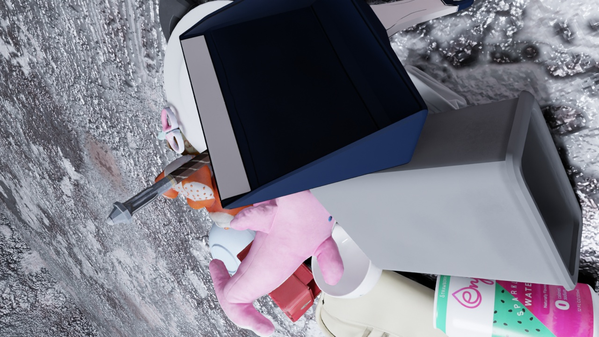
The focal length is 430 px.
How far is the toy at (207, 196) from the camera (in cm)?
72.9
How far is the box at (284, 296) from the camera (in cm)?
71.6
